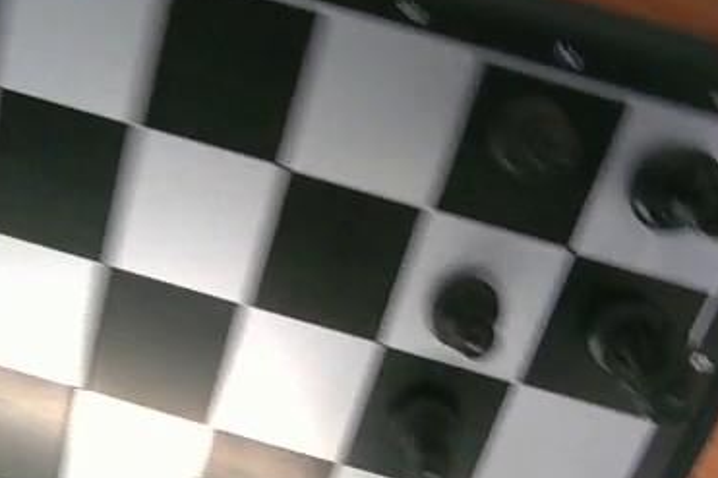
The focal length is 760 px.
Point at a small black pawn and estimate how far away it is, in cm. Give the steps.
Location: (467, 302)
Endpoints: (432, 317), (498, 317)
Size in the image = 498 - 432 = 66 px
Real size ≈ 1.3 cm
Distance = focal length · real size / size in the image = 760 · 1.3 / 66 = 15.0 cm
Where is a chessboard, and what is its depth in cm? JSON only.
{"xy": [55, 237], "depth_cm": 16.9}
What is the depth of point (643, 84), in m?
0.148
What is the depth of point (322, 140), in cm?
15.7
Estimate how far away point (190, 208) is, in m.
0.164
